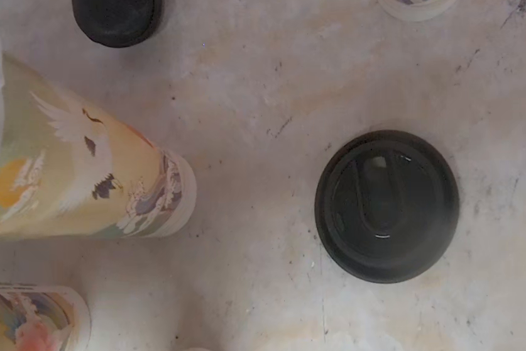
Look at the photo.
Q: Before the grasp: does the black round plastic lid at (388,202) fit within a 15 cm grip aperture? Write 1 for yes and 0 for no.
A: 1
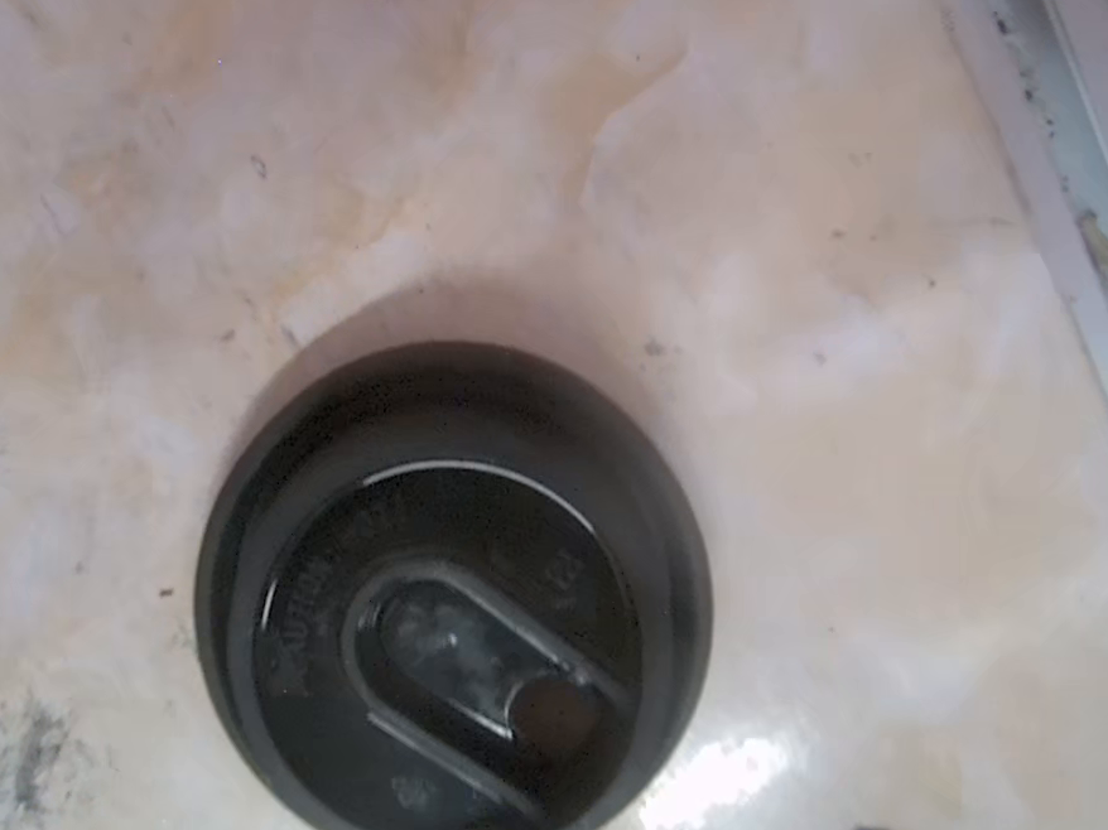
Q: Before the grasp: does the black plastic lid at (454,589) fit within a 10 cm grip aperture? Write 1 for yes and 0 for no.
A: 1
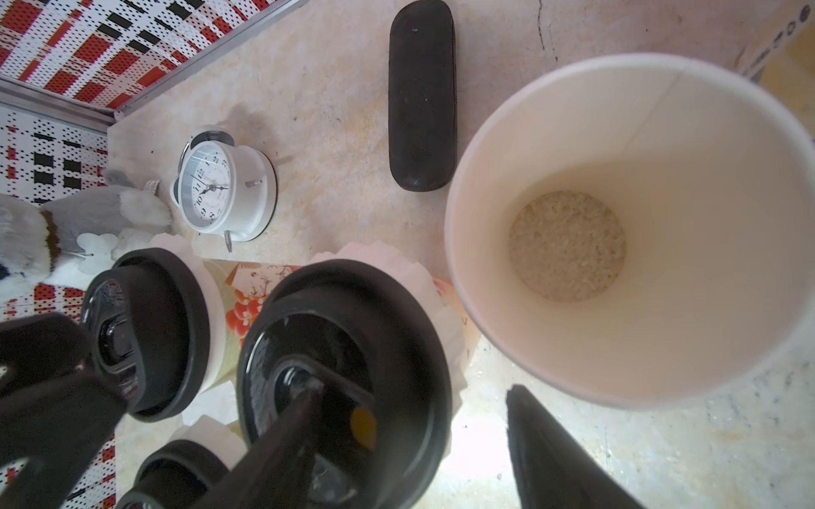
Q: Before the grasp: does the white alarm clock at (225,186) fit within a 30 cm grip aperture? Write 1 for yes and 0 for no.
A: 1
